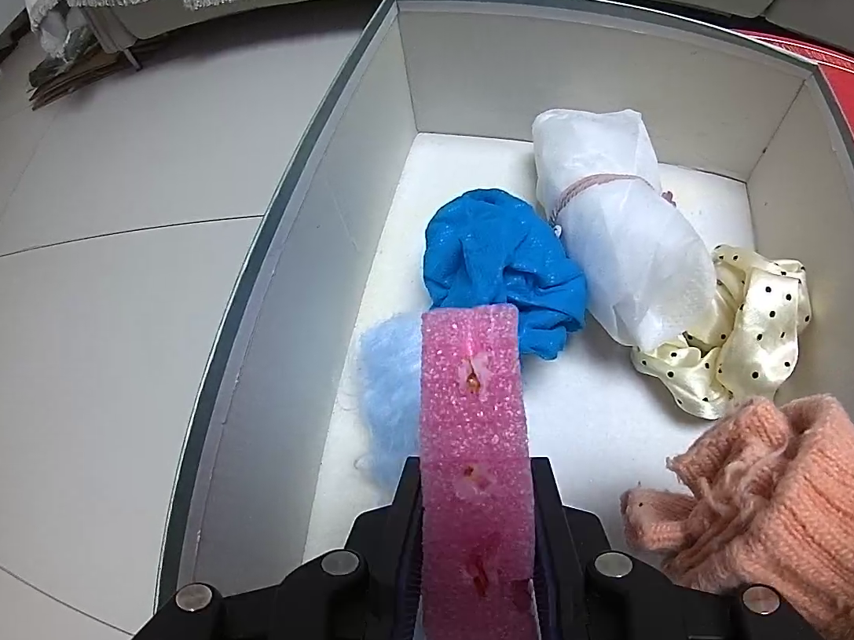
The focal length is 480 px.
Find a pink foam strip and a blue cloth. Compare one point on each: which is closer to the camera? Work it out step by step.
Pink foam strip: pixel (474, 440), depth: about 8.4 cm
Blue cloth: pixel (496, 275), depth: about 14.8 cm
Compare the depths: 8.4 < 14.8
Closer: pink foam strip
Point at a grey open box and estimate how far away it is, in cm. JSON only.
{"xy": [286, 220], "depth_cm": 12.8}
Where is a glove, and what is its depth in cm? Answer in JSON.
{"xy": [787, 518], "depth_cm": 6.5}
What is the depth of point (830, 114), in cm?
14.7
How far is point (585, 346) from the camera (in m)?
0.205
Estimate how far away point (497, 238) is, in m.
0.156
